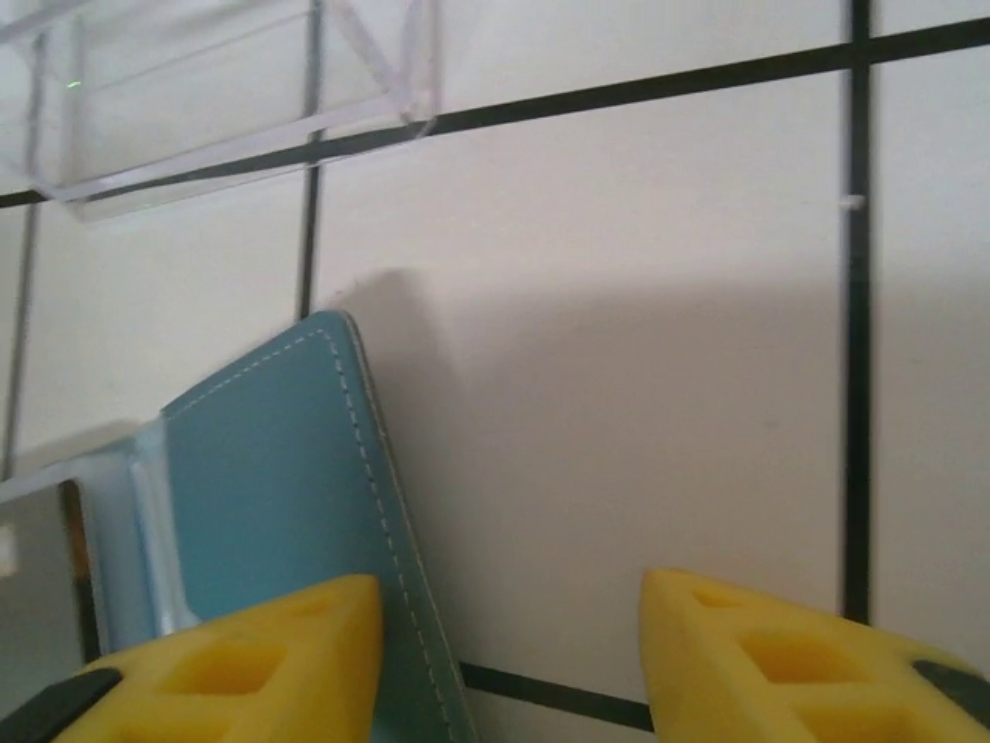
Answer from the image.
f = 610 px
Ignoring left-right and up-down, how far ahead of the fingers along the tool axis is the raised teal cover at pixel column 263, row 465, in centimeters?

2.2 cm

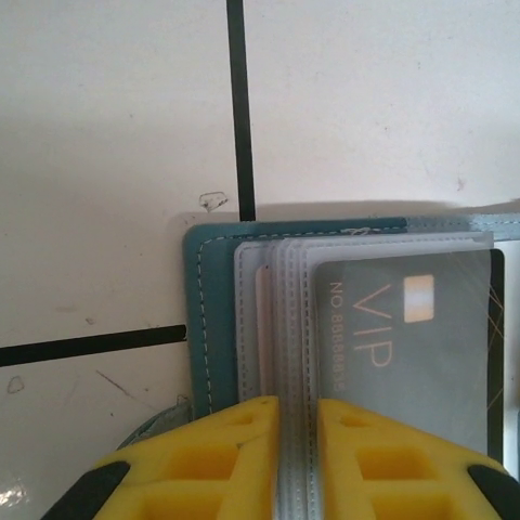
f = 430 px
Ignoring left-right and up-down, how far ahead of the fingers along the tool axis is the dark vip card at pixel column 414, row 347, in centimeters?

1.4 cm

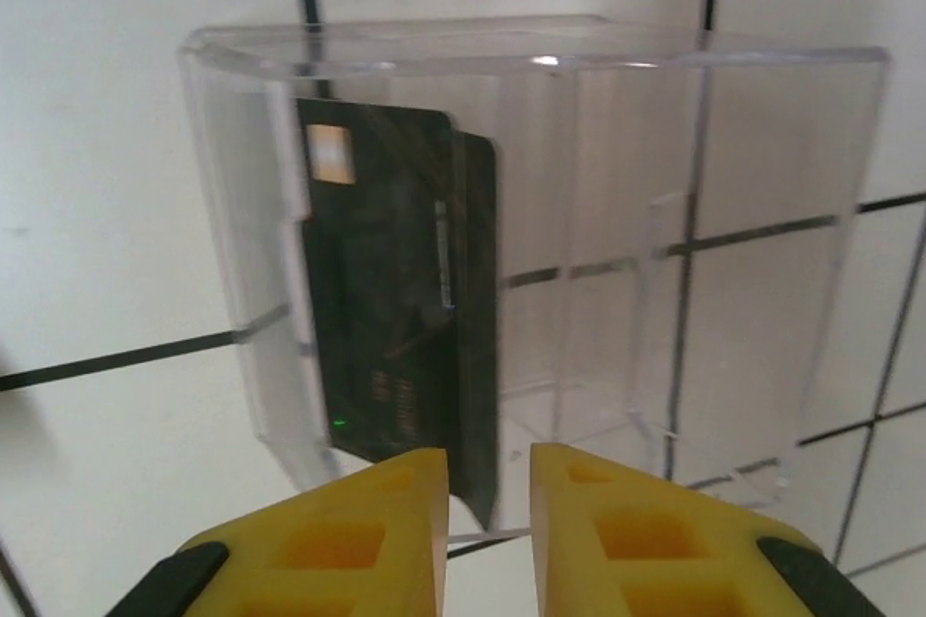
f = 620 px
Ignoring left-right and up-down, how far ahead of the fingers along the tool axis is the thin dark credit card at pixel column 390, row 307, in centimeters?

3.4 cm

